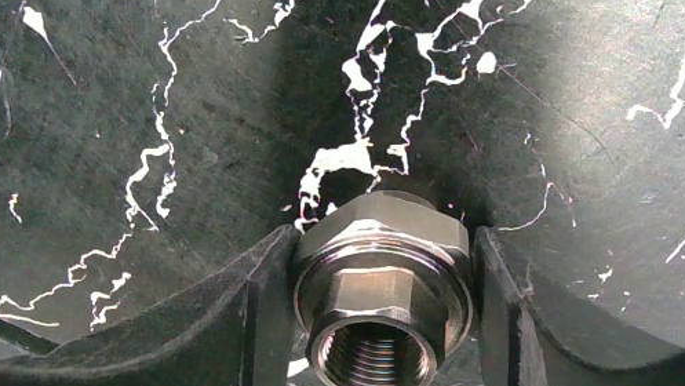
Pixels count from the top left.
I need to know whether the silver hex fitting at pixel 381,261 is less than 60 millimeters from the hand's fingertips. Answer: Yep
